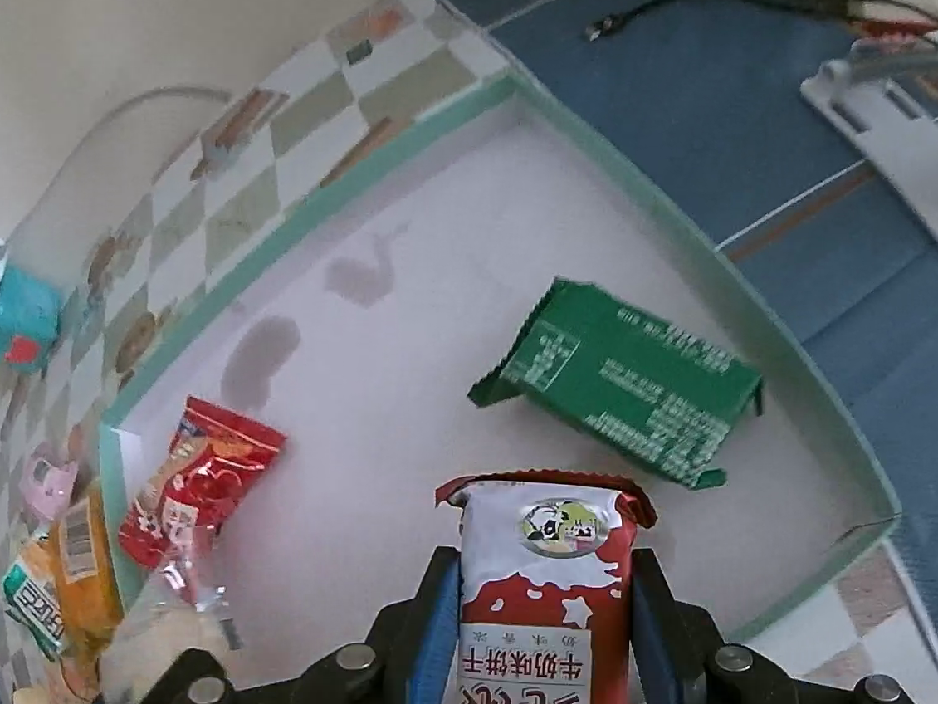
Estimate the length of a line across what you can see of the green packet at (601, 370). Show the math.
True size ≈ 6.9 cm
Edge pixels: (516, 338), (735, 422)
Size in the image = √((735 − 516)² + (422 − 338)²) = 235 px
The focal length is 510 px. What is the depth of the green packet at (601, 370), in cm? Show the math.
Distance = focal length × true size / size in the image = 510 × 6.9 / 235 = 15.0 cm
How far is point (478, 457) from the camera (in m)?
0.177
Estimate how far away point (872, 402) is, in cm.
14.8
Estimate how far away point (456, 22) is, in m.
0.258
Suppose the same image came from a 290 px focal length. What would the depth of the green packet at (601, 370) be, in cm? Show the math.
Distance = focal length × true size / size in the image = 290 × 6.9 / 235 = 8.5 cm
